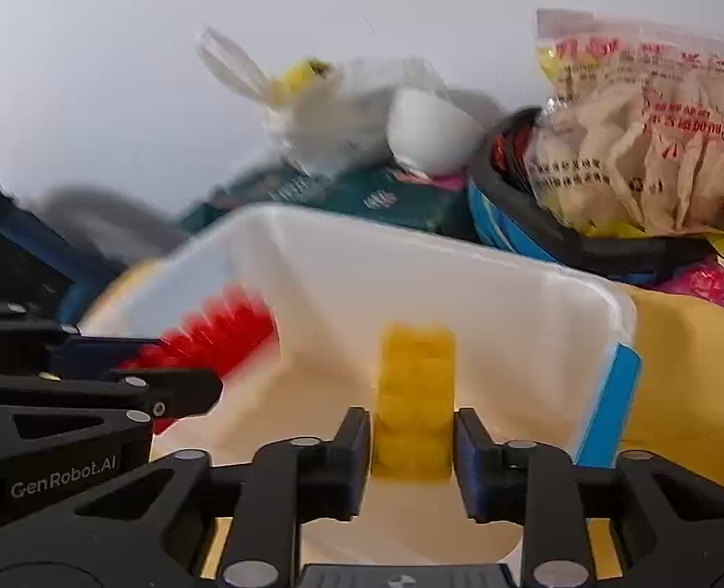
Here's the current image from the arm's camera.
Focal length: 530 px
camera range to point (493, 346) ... 12.5 in.
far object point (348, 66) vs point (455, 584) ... Point (348, 66).
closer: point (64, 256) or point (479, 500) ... Point (479, 500).
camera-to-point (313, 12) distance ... 23.0 in.
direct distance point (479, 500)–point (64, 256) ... 30.9 in.
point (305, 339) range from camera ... 16.6 in.
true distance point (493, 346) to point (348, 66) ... 13.0 in.
